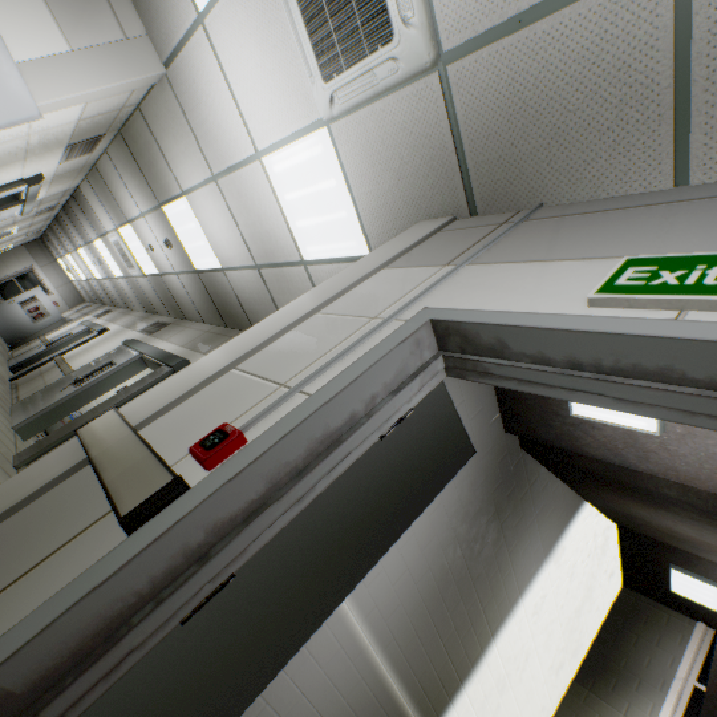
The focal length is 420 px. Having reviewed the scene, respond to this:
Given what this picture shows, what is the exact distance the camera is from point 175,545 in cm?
103

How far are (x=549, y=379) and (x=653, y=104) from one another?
51.6 inches

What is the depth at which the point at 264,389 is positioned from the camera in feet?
5.11

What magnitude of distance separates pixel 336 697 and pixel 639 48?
3722 mm

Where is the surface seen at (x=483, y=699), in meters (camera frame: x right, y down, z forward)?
(1.20, 3.29, 4.01)

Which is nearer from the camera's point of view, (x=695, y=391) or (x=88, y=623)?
(x=88, y=623)

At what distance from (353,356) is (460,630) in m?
3.18

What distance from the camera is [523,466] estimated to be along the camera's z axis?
3.85m

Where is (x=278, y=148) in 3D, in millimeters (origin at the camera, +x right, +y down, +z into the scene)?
(-666, -1717, 3535)

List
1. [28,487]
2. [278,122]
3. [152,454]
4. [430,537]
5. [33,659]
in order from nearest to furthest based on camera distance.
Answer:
[33,659] → [152,454] → [28,487] → [430,537] → [278,122]

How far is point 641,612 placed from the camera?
593 cm

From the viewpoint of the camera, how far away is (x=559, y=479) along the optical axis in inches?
173

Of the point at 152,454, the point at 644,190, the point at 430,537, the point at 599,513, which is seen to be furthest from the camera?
the point at 599,513

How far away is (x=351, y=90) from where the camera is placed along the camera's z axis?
2.66m

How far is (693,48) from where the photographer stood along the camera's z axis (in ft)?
5.27

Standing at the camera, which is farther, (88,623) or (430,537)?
(430,537)

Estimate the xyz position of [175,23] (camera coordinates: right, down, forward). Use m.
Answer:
(-1.51, -2.75, 3.57)

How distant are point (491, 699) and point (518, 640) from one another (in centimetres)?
60

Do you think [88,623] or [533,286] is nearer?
[88,623]

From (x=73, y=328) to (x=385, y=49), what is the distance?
13.4 m

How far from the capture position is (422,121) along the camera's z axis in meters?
2.49

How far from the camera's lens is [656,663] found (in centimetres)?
540

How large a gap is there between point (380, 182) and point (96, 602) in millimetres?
2780
